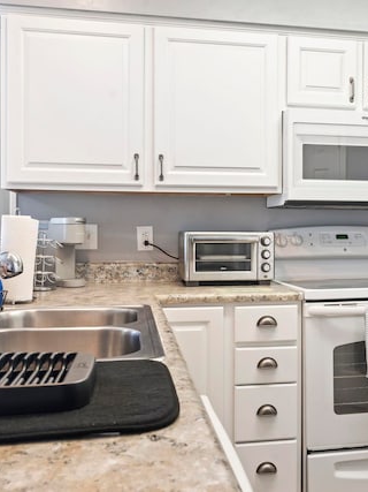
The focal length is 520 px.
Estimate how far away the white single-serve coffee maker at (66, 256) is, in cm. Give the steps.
Edges: (67, 216), (67, 287)
Physical size ≈ 30.4 cm
Size in pixels = 287 - 216 = 71 px
Depth = focal length · physical size / size in pixels = 520 · 30.4 / 71 = 222.6 cm
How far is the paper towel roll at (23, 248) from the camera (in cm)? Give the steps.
Edges: (20, 215), (16, 302)
Physical size ≈ 29.9 cm
Size in pixels = √((20 - 16)² + (302 - 215)²) = 87 px
Depth = focal length · physical size / size in pixels = 520 · 29.9 / 87 = 178.7 cm
